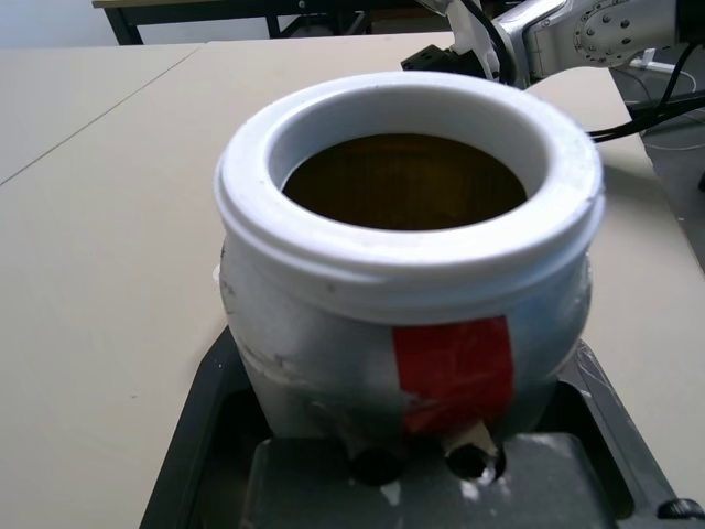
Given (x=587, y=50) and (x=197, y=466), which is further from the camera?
(x=587, y=50)

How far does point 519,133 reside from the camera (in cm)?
7.1

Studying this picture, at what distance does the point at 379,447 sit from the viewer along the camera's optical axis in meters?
0.065

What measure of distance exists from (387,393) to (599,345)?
226mm

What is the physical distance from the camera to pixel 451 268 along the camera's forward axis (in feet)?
0.166

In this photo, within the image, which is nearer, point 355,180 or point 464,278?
point 464,278

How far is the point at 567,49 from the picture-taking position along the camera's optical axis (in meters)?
0.350

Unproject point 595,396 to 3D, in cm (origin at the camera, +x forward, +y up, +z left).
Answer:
(7.5, -2.2, -4.2)

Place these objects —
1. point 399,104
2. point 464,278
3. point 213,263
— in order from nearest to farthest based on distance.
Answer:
point 464,278 → point 399,104 → point 213,263

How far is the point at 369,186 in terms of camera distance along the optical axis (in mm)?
87

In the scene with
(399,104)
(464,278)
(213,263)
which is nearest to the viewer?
(464,278)

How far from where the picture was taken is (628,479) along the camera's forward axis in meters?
0.064

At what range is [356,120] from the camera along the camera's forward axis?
0.078m

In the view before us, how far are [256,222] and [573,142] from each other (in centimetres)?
4.8

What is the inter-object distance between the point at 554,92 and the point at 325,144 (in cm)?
50.8

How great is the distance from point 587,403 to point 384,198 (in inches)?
2.06

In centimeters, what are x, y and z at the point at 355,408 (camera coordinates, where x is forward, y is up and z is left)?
(6.2, -2.0, 0.0)

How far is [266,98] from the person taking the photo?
519 millimetres

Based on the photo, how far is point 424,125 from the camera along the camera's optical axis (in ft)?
0.259

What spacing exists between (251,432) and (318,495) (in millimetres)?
28

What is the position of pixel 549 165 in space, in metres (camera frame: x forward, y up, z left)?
(0.064, 0.015, -0.029)

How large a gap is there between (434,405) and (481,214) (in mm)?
41
